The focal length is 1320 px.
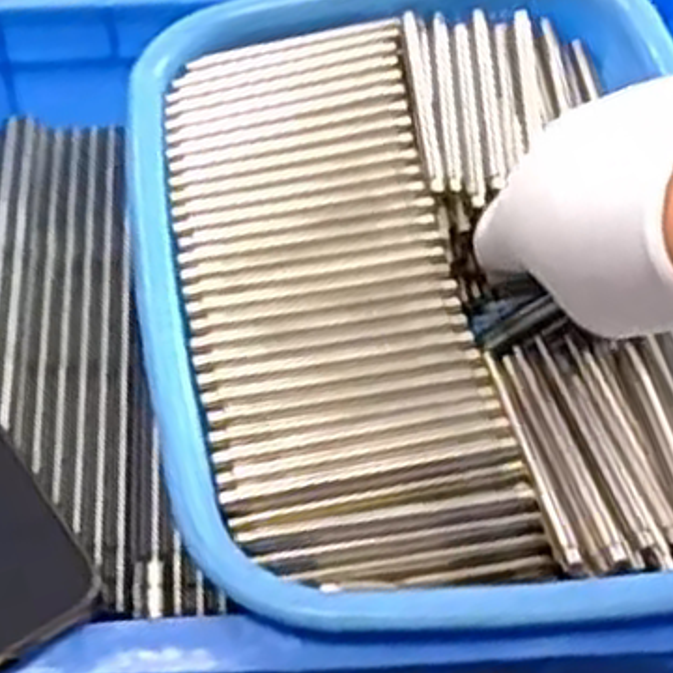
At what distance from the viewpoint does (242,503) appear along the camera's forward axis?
15.54 inches

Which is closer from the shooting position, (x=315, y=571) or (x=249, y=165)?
(x=315, y=571)

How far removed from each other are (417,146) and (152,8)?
0.449 feet

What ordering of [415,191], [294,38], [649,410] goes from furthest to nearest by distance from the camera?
1. [294,38]
2. [415,191]
3. [649,410]

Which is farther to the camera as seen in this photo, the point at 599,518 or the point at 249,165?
the point at 249,165

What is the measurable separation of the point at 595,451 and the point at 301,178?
0.494 ft

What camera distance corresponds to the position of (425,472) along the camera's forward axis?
411mm

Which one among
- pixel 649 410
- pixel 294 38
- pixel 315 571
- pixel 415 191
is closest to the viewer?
pixel 315 571

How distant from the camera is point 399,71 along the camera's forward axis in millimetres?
518

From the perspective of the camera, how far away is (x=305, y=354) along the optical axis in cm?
43.5

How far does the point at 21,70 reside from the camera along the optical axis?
0.559 metres

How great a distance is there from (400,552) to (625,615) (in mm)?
68

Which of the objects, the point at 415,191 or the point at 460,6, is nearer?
the point at 415,191

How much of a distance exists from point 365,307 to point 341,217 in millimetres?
45

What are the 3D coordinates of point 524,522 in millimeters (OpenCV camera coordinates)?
(58, 57, 407)

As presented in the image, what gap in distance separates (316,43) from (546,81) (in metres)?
0.093

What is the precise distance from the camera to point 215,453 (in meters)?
0.404

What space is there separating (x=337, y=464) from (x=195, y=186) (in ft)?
0.438

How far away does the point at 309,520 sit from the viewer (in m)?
0.398

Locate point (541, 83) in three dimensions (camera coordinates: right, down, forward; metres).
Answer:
(0.080, -0.099, 0.521)

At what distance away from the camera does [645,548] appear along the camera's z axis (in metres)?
0.395

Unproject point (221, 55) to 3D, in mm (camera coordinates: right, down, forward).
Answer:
(-46, -113, 530)

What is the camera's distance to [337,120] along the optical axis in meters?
0.506
